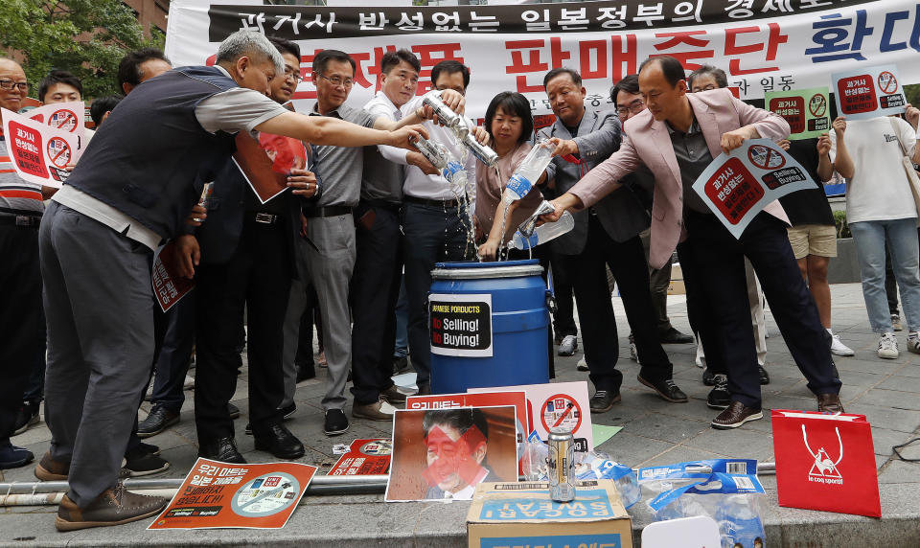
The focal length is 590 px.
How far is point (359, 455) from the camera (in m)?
2.551
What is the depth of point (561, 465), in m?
1.798
